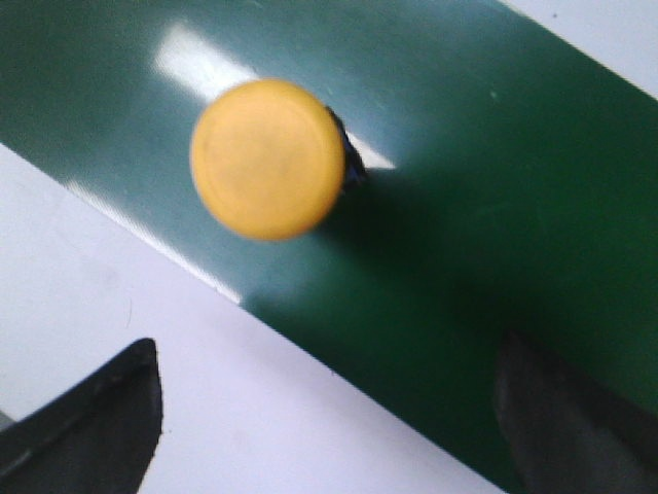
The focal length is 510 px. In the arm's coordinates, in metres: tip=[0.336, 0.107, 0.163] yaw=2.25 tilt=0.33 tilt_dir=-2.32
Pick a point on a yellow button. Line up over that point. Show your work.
Yellow button: pixel (268, 153)
Going straight down, the gripper lands at: (347, 308)
Error right in the image ≈ -0.010 m
Error up in the image ≈ 0.048 m
Image right, in the arm's axes = (cos(yaw), sin(yaw)) = (cos(2.25), sin(2.25)) = (-0.628, 0.778)
Image up, in the arm's axes = (-sin(yaw), cos(yaw)) = (-0.778, -0.628)
Move = error right × image right + error up × image up = -0.010 × (-0.628, 0.778) + 0.048 × (-0.778, -0.628) = (-0.031, -0.038) m
New position = tip + move = (0.336, 0.107) + (-0.031, -0.038) = (0.305, 0.069) m
Length of the move = √((-0.031)² + (-0.038)²) = 0.049 m
Lined up before moving (within 0.02 m)? 0.049 ≥ 0.02, so no
